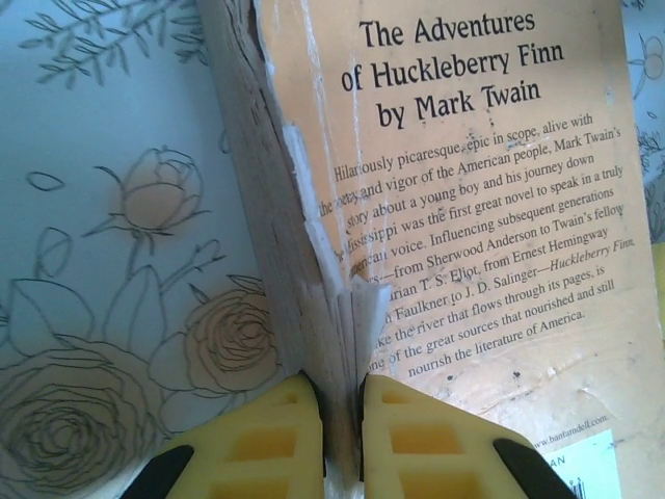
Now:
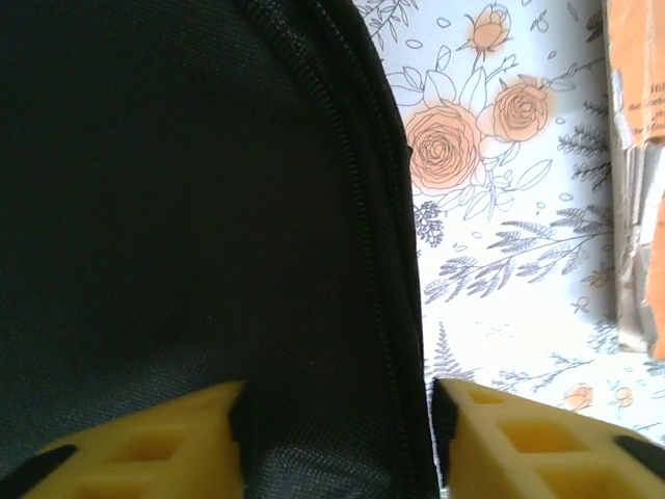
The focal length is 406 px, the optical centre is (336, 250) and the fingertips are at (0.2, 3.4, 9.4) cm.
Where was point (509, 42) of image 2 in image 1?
[203, 217]
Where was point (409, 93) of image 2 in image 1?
out of view
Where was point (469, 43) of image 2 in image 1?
[114, 221]
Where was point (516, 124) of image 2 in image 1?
[235, 362]
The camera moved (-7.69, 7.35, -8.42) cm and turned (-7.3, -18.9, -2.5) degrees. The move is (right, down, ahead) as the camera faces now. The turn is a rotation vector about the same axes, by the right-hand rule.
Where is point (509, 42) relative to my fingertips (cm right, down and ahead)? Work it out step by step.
Same point in image 1: (203, 217)
Lens distortion: small
Without the rotation = (203, 217) rotated by (7.3, 18.9, 2.5) degrees = (343, 164)
Shift in x = 343 - 509 = -166 px
Pixels from centre = 343 - 336 = 7 px
Depth = (focal length · move right - pixels from centre · move ahead) / shift = (406 · (-7.69) - 7 · (-8.42)) / (-166) = (-3122.14 - (-58.94)) / (-166) = -3063.2 / (-166) = 18.5 cm
Right of the camera ≈ 8.0 cm
Down from the camera ≈ -9.6 cm
Offset = (right, down, depth) - fingertips = (8.0, -9.6, 18.5) - (0.2, 3.4, 9.4) = (7.8, -13.0, 9.1) cm
Between the fingers? no
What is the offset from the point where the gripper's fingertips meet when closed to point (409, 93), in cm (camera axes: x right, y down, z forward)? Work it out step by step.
Same point in image 1: out of view, so can't triangulate
Depth ≈ 18.4 cm
Right of the camera = (x - centre x) · depth / focal length = (409 - 336) · 18.4 / 406 = 3.3 cm
Down from the camera = (y - centre y) · depth / focal length = (93 - 250) · 18.4 / 406 = -7.1 cm
Offset = (right, down, depth) - fingertips = (3.3, -7.1, 18.4) - (0.2, 3.4, 9.4) = (3.1, -10.5, 9.0) cm
Between the fingers? no
